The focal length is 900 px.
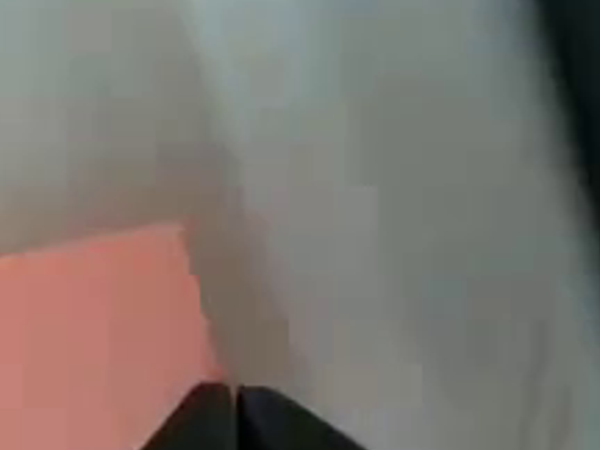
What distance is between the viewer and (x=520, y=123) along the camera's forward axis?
15.8 centimetres

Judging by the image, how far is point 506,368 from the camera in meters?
0.16

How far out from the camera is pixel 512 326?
0.16 meters

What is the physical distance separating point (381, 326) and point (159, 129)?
0.05 metres

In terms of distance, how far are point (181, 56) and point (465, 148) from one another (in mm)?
50

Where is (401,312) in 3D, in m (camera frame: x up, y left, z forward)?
(-0.015, -0.017, 0.160)

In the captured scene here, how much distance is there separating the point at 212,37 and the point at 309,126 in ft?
0.07

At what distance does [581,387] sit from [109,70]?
9.8cm

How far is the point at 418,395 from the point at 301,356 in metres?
0.02

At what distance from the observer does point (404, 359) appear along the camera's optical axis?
6.35 inches

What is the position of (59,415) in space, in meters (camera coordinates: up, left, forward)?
(-0.034, 0.043, 0.155)

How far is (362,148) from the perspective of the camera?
15.6 centimetres

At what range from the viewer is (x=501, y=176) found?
0.16 meters

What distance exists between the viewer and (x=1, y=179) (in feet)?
0.49

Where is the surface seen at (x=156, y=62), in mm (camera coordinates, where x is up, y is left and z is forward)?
(27, 24, 150)

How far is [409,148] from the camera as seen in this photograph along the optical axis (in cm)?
15.7

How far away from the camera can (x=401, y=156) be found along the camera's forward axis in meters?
0.16

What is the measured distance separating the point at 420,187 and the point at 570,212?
0.03m
